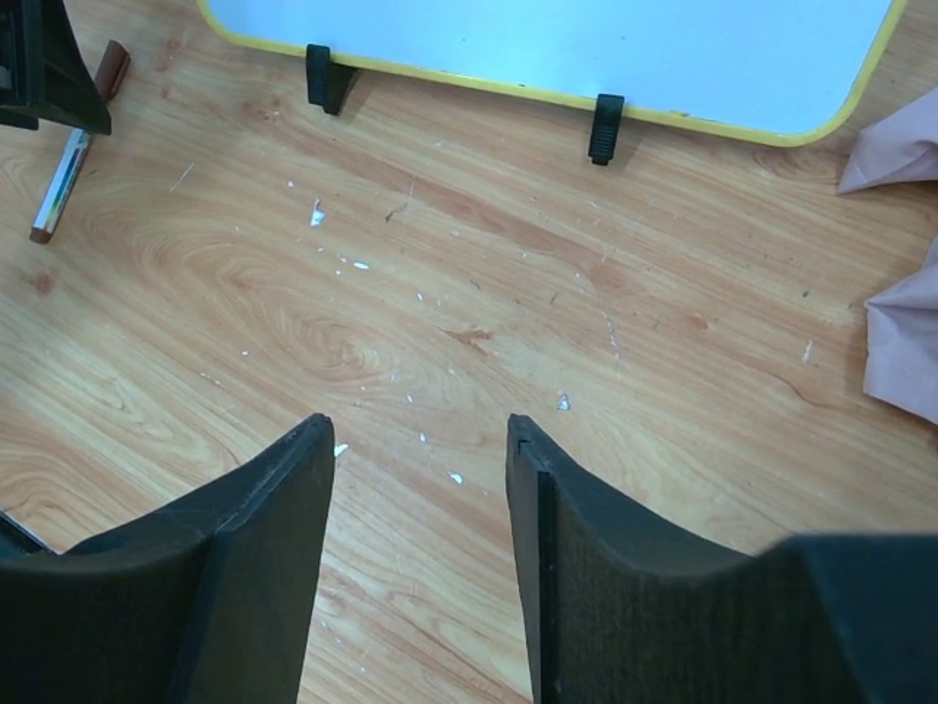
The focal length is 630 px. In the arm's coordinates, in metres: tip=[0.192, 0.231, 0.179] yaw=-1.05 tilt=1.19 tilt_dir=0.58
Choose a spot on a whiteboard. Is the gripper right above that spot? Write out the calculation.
Whiteboard: pixel (745, 69)
Going straight down, the gripper lands at: (486, 495)
Error right in the picture ~ 0.128 m
Error up in the picture ~ 0.181 m
Picture right, in the arm's axes = (cos(yaw), sin(yaw)) = (cos(-1.05), sin(-1.05)) = (0.498, -0.867)
Picture up, in the arm's axes = (-sin(yaw), cos(yaw)) = (0.867, 0.498)
Move = error right * picture right + error up * picture up = 0.128 * (0.498, -0.867) + 0.181 * (0.867, 0.498) = (0.221, -0.021) m
New position = tip + move = (0.192, 0.231) + (0.221, -0.021) = (0.413, 0.210) m
Length of the move = sqrt(0.221**2 + (-0.021)**2) = 0.222 m
Lined up (within 0.02 m)? 0.222 >= 0.02, so no
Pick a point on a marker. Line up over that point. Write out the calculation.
Marker: pixel (115, 62)
Going straight down, the gripper lands at: (486, 495)
Error right in the picture ~ -0.231 m
Error up in the picture ~ 0.273 m
Picture right, in the arm's axes = (cos(yaw), sin(yaw)) = (cos(-1.05), sin(-1.05)) = (0.498, -0.867)
Picture up, in the arm's axes = (-sin(yaw), cos(yaw)) = (0.867, 0.498)
Move = error right * picture right + error up * picture up = -0.231 * (0.498, -0.867) + 0.273 * (0.867, 0.498) = (0.122, 0.336) m
New position = tip + move = (0.192, 0.231) + (0.122, 0.336) = (0.314, 0.567) m
Length of the move = sqrt(0.122**2 + 0.336**2) = 0.357 m
Lined up already (within 0.02 m)? 0.357 >= 0.02, so no
